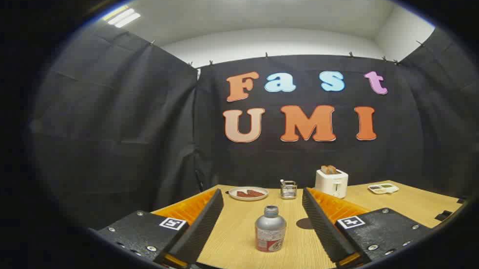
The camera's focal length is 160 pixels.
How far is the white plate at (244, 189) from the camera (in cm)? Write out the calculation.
True size ≈ 23.4 cm
Edges: (228, 193), (268, 193)
Apparent size = 268 - 228 = 40 px
Depth = focal length · true size / apparent size = 160 · 23.4 / 40 = 93.6 cm
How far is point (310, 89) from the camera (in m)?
1.098
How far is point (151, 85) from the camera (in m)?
0.923
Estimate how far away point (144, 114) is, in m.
0.886
